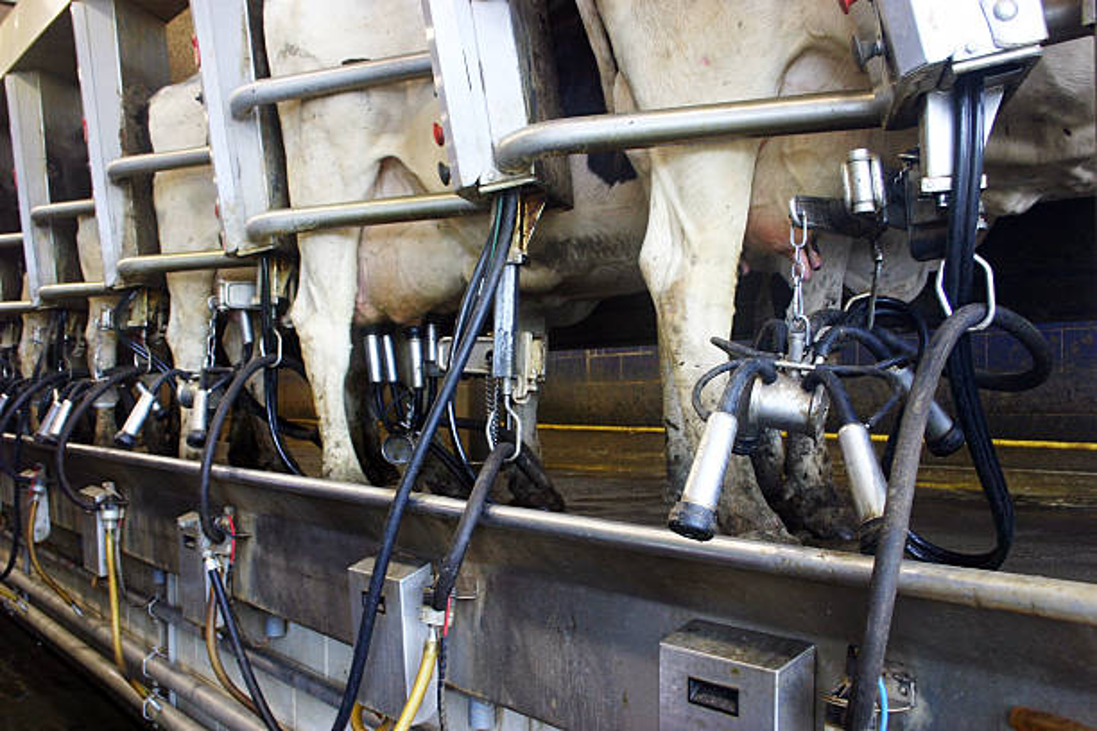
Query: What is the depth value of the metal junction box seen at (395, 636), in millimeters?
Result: Somewhere near 1799 mm.
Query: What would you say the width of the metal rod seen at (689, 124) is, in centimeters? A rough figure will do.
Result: About 4 cm, judging by the image.
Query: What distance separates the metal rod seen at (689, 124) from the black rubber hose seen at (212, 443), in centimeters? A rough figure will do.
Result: Approximately 113 cm.
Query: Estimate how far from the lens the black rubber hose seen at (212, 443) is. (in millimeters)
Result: It's about 2228 mm away.
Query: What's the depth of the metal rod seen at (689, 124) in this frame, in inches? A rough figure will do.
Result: Roughly 65 in from the viewpoint.
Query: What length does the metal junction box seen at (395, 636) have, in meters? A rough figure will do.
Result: Around 0.24 m long.
